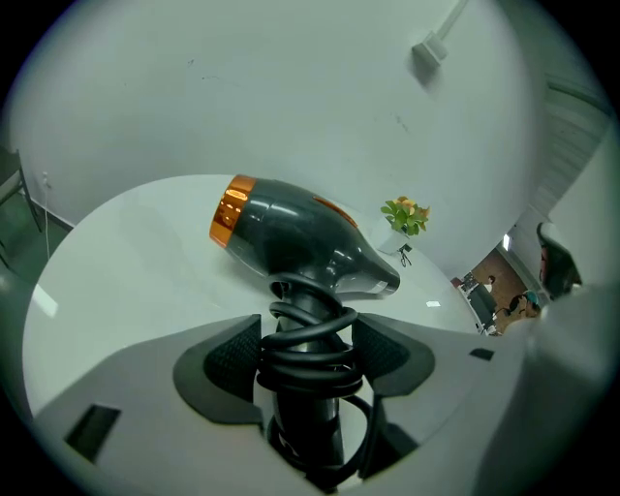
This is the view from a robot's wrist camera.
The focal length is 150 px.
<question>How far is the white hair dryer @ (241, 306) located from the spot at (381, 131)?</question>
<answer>White hair dryer not found</answer>
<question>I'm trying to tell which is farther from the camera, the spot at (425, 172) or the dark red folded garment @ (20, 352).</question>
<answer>Dark red folded garment not visible</answer>
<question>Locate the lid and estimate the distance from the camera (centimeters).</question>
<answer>Lid not visible</answer>
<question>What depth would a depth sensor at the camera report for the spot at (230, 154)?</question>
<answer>~31.8 cm</answer>
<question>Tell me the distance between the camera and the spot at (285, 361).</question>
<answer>~7.1 cm</answer>
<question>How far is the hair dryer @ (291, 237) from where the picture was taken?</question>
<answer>~10.2 cm</answer>
